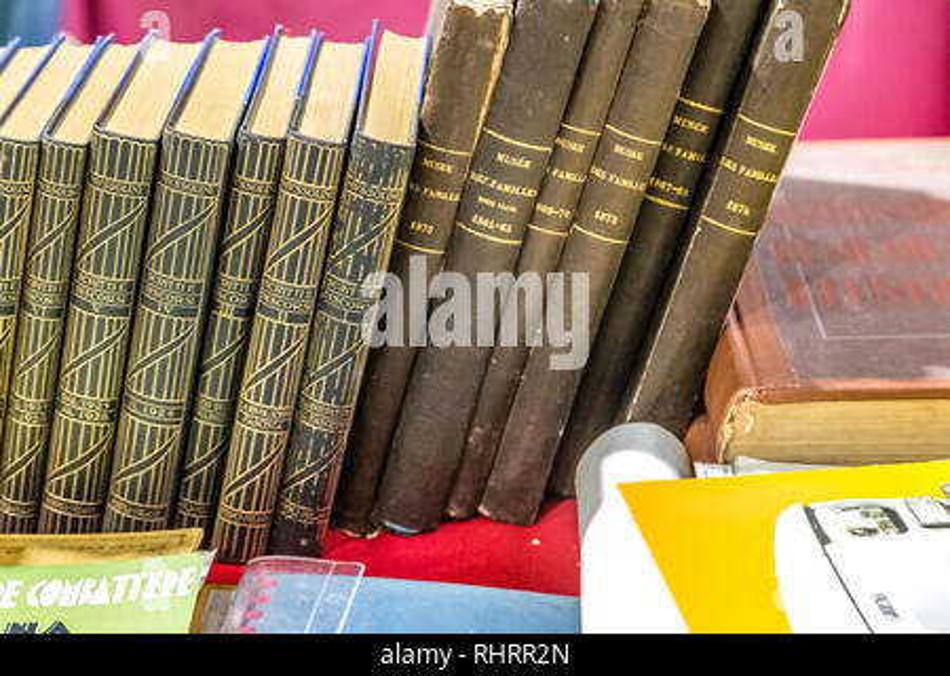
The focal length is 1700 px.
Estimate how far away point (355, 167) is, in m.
0.714
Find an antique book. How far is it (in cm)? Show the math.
Location: (288, 301)
Edge pixels: (233, 558), (338, 43)
Size in pixels = sqrt((338 - 233)^2 + (558 - 43)^2) = 526 px
True size ≈ 23.0 cm
Distance from the camera = focal length * true size / size in pixels = 1700 * 23.0 / 526 = 74.3 cm
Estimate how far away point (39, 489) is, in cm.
78.4
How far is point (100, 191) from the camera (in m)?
0.715
